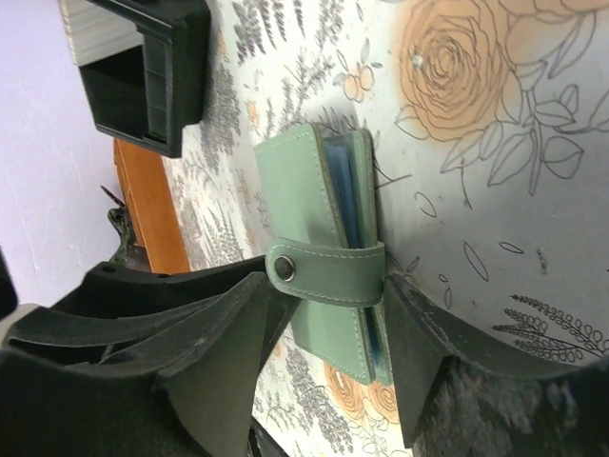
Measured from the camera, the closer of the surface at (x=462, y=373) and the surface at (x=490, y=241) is the surface at (x=462, y=373).
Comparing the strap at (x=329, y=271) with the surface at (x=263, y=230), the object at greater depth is the surface at (x=263, y=230).
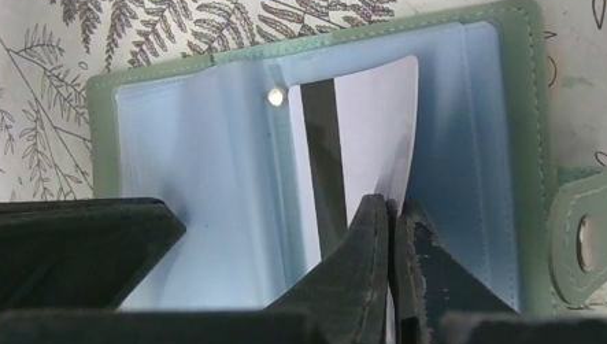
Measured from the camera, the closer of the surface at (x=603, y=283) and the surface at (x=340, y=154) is the surface at (x=603, y=283).
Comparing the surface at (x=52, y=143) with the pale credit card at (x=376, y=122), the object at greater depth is the surface at (x=52, y=143).
